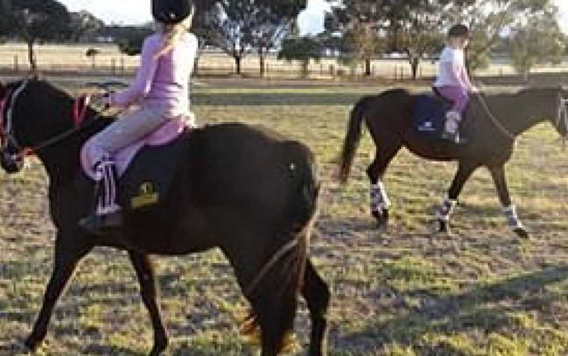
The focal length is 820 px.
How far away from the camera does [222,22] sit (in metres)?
68.4

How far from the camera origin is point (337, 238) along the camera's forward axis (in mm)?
9641

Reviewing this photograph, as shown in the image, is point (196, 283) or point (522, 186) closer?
point (196, 283)

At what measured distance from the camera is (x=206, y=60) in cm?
7894

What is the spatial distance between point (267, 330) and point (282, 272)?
0.38 m

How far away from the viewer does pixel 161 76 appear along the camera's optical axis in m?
5.32

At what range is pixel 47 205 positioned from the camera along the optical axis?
36.3 feet

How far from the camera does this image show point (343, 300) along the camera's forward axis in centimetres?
736

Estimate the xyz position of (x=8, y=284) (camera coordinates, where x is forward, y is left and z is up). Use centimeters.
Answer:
(745, 250, -97)

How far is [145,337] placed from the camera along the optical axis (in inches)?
250

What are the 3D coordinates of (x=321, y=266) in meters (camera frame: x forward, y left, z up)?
(8.41, -0.38, -0.91)

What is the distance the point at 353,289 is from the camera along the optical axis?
766 centimetres

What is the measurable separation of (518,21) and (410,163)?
172ft

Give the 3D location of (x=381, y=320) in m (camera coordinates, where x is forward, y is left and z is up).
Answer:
(6.86, -0.82, -1.19)

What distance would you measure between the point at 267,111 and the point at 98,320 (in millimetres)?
18600

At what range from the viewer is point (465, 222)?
1062 cm

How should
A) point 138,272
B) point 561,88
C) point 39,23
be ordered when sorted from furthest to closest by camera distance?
1. point 39,23
2. point 561,88
3. point 138,272

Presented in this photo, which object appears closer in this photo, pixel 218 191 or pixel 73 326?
pixel 218 191

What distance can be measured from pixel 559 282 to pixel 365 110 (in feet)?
12.0

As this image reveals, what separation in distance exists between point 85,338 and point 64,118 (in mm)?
1700

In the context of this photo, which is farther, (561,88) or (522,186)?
(522,186)

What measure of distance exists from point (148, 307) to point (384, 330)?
1.90 m

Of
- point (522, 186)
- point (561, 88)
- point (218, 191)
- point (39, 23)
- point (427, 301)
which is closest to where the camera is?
point (218, 191)
